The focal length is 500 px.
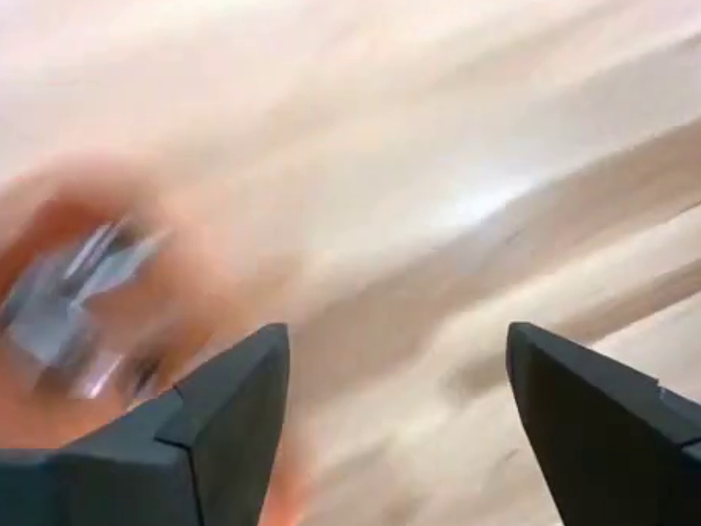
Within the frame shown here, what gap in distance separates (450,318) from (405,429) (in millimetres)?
60

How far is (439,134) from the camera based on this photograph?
0.811 ft

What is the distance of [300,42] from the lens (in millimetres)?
237

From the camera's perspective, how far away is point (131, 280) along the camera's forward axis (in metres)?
0.232

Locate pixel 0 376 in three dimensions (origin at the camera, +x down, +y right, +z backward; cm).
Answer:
(4.7, -14.6, -21.1)

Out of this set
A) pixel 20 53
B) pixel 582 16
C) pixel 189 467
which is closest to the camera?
pixel 189 467

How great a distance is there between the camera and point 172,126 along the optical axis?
0.231 meters

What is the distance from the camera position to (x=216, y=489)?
0.212ft

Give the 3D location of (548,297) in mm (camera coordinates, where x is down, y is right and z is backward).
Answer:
(18, 103, -259)

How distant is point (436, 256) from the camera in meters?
0.250

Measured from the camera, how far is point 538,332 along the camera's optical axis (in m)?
0.101

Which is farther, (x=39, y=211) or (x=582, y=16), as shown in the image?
(x=582, y=16)

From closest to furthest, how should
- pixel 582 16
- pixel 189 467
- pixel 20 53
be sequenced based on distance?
pixel 189 467, pixel 20 53, pixel 582 16

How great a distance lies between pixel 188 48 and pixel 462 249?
0.161 metres

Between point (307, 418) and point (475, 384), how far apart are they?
0.086 meters

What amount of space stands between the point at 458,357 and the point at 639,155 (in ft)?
0.473

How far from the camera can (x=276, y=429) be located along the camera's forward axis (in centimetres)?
9.5

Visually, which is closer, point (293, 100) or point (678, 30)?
point (293, 100)

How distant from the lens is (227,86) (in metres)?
0.233

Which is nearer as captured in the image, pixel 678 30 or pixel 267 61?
pixel 267 61

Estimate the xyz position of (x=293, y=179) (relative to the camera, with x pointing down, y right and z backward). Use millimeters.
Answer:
(-40, -27, -239)

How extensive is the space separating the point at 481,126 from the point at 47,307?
222 mm

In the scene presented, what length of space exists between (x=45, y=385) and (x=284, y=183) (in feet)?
0.459
